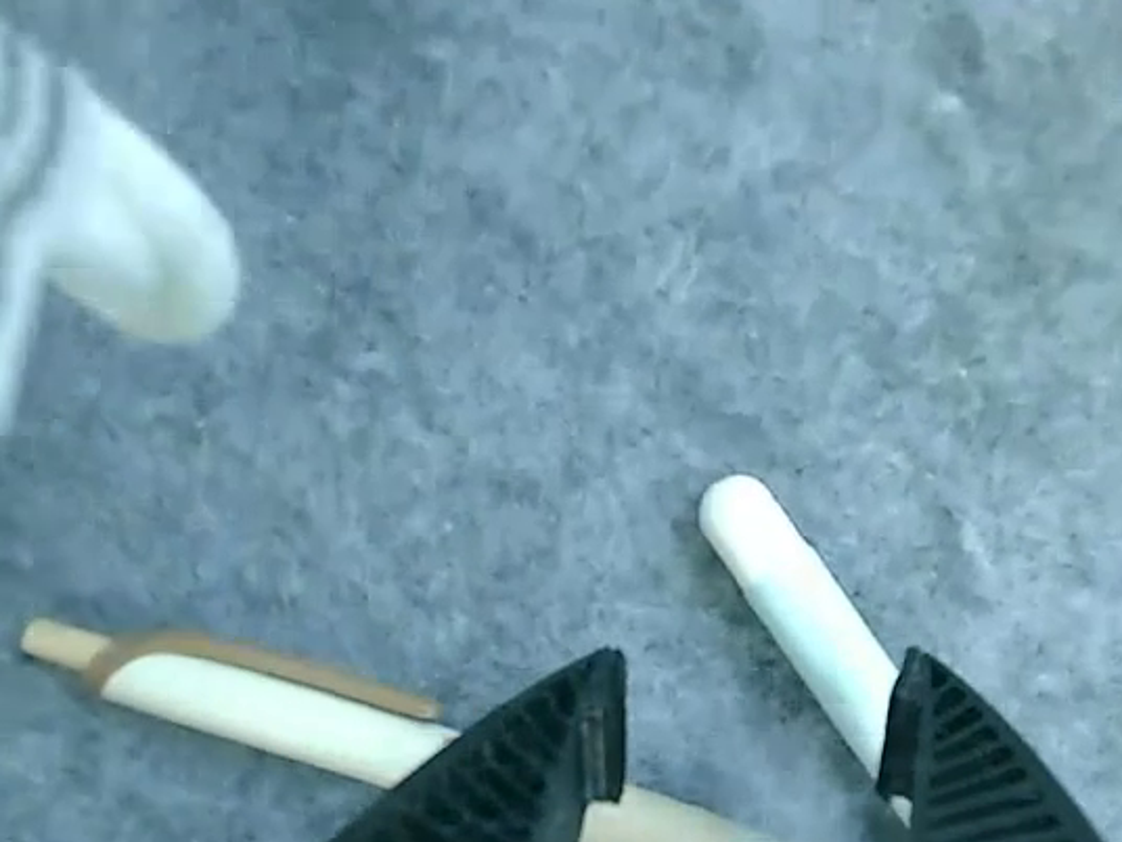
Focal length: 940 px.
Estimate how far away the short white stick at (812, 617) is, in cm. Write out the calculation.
True size ≈ 1.2 cm
Endpoints: (778, 642), (845, 595)
Size in pixels = √((845 − 778)² + (642 − 595)²) = 82 px
Depth = focal length × true size / size in pixels = 940 × 1.2 / 82 = 13.8 cm
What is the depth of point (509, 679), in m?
0.141
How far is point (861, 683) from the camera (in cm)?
13.5
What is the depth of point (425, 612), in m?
0.140
